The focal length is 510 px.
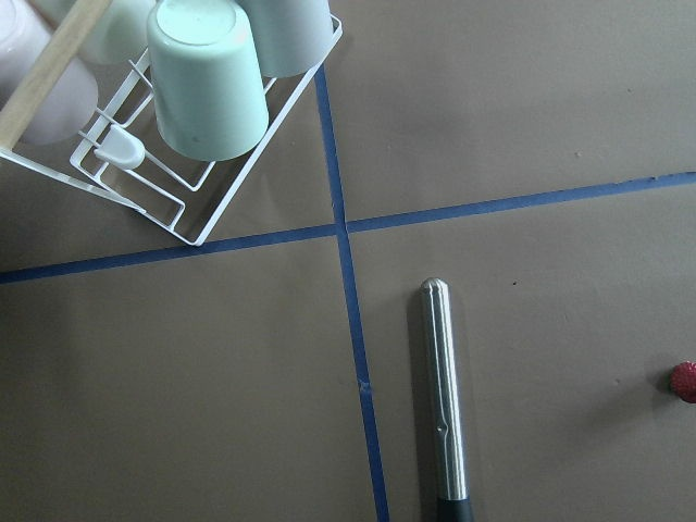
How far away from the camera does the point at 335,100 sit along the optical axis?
431 mm

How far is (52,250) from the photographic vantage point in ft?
1.409

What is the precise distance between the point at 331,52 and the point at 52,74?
0.235 meters

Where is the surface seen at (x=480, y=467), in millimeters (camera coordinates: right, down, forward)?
(107, 165, 411)

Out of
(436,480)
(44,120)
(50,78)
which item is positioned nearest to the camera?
(50,78)

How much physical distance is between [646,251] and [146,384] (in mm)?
429

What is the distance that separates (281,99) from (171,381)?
0.254m

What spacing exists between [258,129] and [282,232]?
4.39 inches

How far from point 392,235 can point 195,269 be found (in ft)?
0.551

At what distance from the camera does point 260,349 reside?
0.421 m

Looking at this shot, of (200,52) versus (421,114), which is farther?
(421,114)

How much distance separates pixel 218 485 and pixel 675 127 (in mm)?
483

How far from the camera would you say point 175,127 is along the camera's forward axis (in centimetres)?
31.7

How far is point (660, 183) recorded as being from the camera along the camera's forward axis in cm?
42.0

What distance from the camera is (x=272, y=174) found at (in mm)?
429

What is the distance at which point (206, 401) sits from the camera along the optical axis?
41.9cm

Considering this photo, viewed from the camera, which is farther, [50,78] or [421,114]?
[421,114]

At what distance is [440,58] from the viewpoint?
1.414ft

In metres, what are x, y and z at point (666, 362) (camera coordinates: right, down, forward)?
(0.259, 0.081, 0.412)

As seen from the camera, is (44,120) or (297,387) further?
(297,387)

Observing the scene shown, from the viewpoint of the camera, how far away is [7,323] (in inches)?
16.78

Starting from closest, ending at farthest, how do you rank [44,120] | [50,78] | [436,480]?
1. [50,78]
2. [44,120]
3. [436,480]

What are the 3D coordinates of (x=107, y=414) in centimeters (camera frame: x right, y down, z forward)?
(-20.1, 12.6, 42.0)
